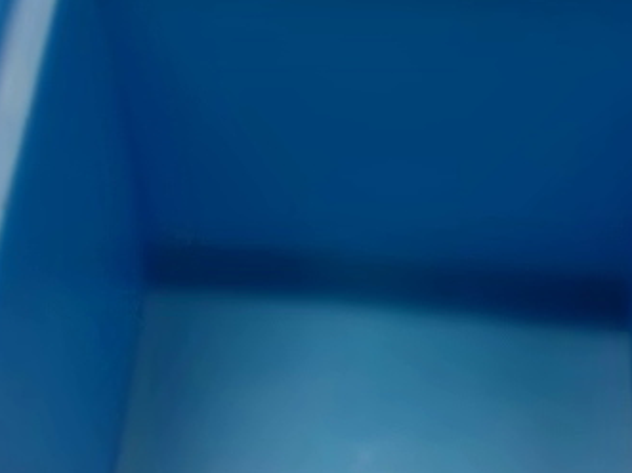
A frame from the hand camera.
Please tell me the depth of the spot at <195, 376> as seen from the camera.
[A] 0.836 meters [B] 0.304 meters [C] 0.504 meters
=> [B]
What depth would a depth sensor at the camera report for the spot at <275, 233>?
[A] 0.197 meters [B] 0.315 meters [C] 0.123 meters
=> [B]
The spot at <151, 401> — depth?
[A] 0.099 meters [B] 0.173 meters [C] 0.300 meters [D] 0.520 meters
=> [C]
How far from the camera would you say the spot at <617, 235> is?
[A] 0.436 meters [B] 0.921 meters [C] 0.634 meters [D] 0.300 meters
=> [D]
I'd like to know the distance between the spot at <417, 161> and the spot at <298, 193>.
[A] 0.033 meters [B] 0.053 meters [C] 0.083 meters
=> [A]
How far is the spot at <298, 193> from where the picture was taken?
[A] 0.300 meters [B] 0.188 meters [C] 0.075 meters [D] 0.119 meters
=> [A]
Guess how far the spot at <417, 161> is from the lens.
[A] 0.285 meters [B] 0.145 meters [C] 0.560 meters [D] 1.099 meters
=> [A]
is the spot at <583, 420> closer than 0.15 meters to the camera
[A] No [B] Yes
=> [A]
